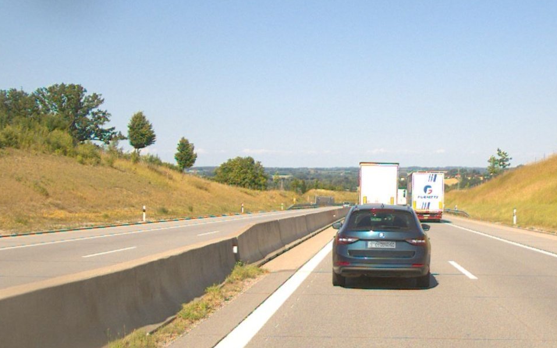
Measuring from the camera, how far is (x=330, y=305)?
1396cm

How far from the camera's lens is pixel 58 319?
323 inches

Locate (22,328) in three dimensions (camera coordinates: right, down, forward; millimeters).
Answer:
(-1939, 1128, 7438)

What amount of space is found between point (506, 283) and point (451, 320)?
6.04m

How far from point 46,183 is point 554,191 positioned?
1504 inches

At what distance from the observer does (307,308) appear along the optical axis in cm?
1350

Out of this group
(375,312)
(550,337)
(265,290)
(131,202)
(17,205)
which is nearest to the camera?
(550,337)

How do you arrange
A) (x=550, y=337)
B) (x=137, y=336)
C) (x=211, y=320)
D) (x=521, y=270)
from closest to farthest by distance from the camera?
(x=137, y=336)
(x=550, y=337)
(x=211, y=320)
(x=521, y=270)

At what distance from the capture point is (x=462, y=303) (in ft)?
46.5

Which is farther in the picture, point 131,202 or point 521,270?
point 131,202

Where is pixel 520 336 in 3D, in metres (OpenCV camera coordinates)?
(2.78, 1.79, 10.59)

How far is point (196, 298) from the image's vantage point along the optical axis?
13863mm

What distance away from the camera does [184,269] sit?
14.0 meters

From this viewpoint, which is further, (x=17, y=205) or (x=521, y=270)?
(x=17, y=205)

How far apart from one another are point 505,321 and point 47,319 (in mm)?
6284

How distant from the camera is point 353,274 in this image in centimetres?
1510

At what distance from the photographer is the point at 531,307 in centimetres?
1360

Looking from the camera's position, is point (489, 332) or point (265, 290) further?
point (265, 290)

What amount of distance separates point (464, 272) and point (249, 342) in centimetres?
1127

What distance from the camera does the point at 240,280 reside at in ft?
59.0

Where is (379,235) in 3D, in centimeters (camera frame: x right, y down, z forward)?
(161, 95, 1503)

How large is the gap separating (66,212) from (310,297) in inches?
1866

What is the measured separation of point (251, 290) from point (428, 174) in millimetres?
59098
